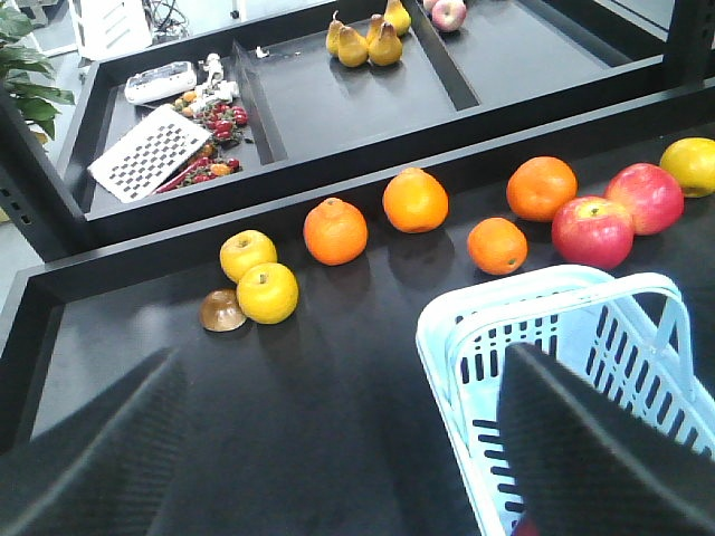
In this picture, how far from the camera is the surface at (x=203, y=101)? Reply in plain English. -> The range from the camera to the surface at (x=203, y=101) is 119.3 centimeters.
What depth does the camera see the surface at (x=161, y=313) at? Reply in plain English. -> Measured from the camera, the surface at (x=161, y=313) is 79.5 centimeters away.
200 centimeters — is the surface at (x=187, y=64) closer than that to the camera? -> Yes.
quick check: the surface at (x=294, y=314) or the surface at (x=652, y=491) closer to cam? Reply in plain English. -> The nearer to the camera, of the surface at (x=294, y=314) and the surface at (x=652, y=491), is the surface at (x=652, y=491).
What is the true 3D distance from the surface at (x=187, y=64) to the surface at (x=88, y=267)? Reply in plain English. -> A string stretched from the surface at (x=187, y=64) to the surface at (x=88, y=267) would measure 68.5 centimeters.
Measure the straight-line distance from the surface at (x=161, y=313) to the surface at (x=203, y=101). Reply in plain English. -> The Euclidean distance from the surface at (x=161, y=313) to the surface at (x=203, y=101) measures 57.4 centimeters.
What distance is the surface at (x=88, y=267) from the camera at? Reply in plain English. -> The distance from the camera to the surface at (x=88, y=267) is 81.5 centimeters.
